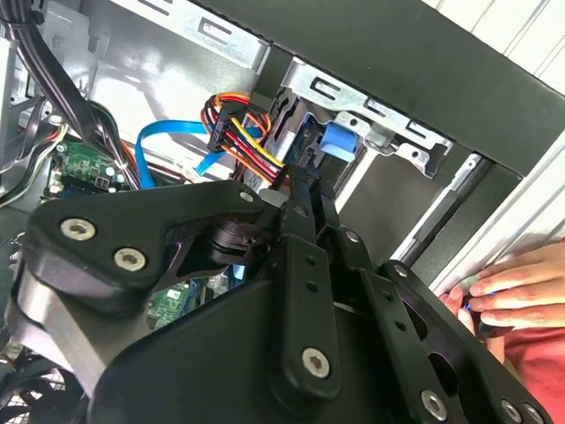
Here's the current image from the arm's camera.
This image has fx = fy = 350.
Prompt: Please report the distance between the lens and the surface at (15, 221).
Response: 0.324 m

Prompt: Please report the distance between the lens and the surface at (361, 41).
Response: 0.131 m

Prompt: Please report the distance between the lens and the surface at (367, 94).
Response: 0.143 m

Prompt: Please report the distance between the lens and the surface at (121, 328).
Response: 0.067 m

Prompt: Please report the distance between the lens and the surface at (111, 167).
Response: 0.310 m

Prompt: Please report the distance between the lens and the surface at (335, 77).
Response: 0.138 m

